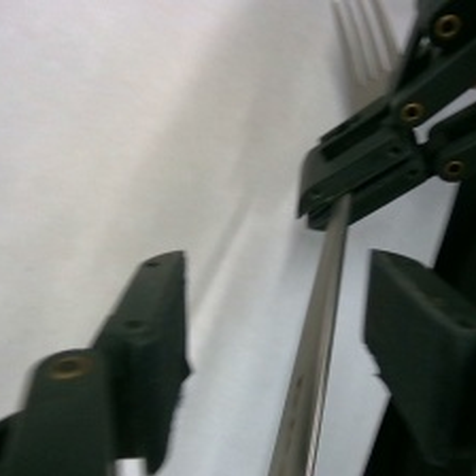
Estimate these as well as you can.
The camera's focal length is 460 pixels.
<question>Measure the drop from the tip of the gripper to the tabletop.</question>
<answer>6.6 centimetres</answer>
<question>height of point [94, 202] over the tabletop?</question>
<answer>0.0 centimetres</answer>
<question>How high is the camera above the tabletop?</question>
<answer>17.5 centimetres</answer>
